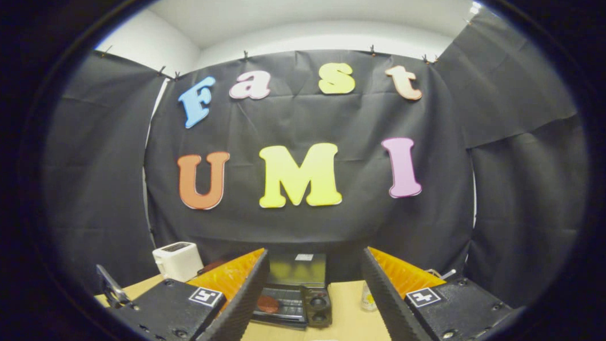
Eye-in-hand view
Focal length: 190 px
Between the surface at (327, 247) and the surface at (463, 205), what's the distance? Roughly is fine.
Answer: ~75 centimetres
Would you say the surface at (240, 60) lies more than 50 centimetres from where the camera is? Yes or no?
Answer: yes
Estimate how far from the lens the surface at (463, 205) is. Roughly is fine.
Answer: Maybe 66 centimetres.
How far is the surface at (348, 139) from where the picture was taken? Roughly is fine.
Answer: The depth is 84 centimetres.
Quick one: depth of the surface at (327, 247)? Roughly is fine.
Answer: I'd say 72 centimetres.
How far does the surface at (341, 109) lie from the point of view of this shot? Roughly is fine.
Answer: Somewhere near 86 centimetres.
